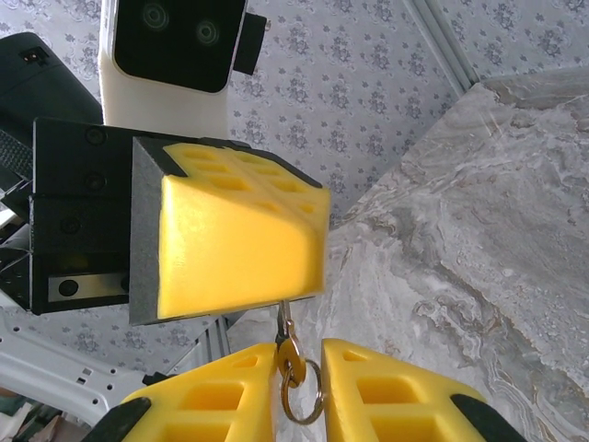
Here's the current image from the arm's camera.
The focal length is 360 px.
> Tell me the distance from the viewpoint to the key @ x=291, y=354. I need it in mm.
Approx. 88mm
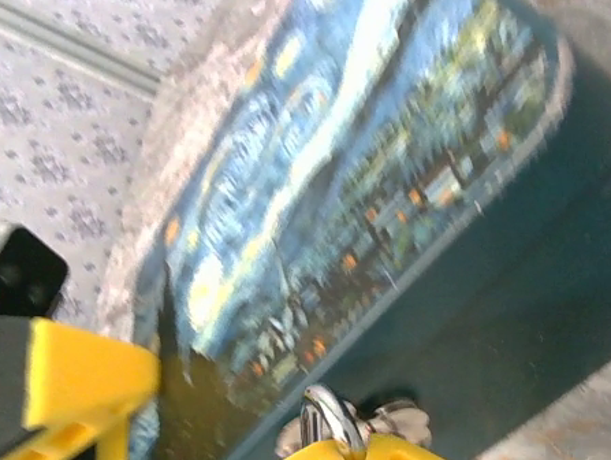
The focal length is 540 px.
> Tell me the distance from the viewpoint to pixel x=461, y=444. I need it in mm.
Approx. 138mm
